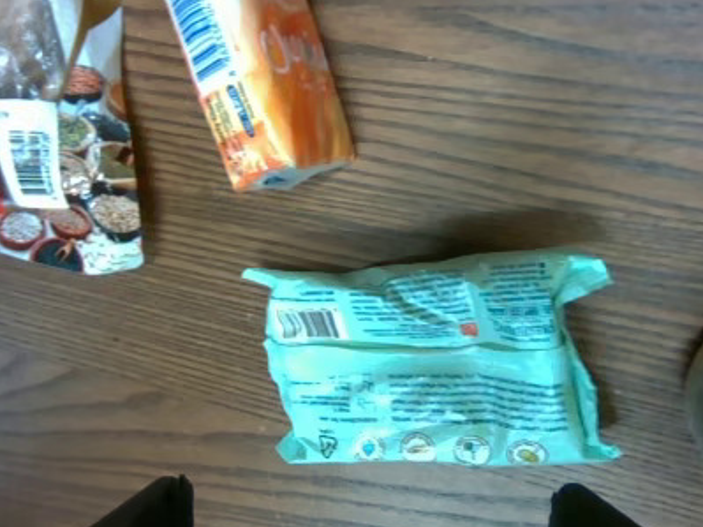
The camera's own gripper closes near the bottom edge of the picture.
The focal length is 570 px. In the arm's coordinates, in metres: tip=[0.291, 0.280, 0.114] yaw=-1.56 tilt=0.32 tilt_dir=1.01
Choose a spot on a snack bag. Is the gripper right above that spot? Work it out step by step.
Snack bag: pixel (429, 372)
Where the gripper would land: (456, 334)
Gap right in the picture ≈ -0.009 m
Gap up in the picture ≈ -0.015 m
Picture right, in the arm's axes = (cos(yaw), sin(yaw)) = (cos(-1.56), sin(-1.56)) = (0.011, -1.000)
Picture up, in the arm's axes = (-sin(yaw), cos(yaw)) = (1.000, 0.011)
Move = gap right × picture right + gap up × picture up = -0.009 × (0.011, -1.000) + (-0.015) × (1.000, 0.011) = (-0.015, 0.009) m
Goal = tip + move = (0.291, 0.280) + (-0.015, 0.009) = (0.276, 0.289) m
Distance to move = √((-0.015)² + 0.009²) = 0.017 m
Lined up (within 0.02 m)? 0.017 < 0.02, so yes
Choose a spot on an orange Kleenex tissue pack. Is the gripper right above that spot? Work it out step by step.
Orange Kleenex tissue pack: pixel (245, 23)
Where the gripper would land: (456, 334)
Gap right in the picture ≈ -0.057 m
Gap up in the picture ≈ 0.092 m
Picture right, in the arm's axes = (cos(yaw), sin(yaw)) = (cos(-1.56), sin(-1.56)) = (0.011, -1.000)
Picture up, in the arm's axes = (-sin(yaw), cos(yaw)) = (1.000, 0.011)
Move = gap right × picture right + gap up × picture up = -0.057 × (0.011, -1.000) + 0.092 × (1.000, 0.011) = (0.091, 0.058) m
Goal = tip + move = (0.291, 0.280) + (0.091, 0.058) = (0.382, 0.338) m
Distance to move = √(0.091² + 0.058²) = 0.108 m
Lined up (within 0.02 m)? 0.108 ≥ 0.02, so no
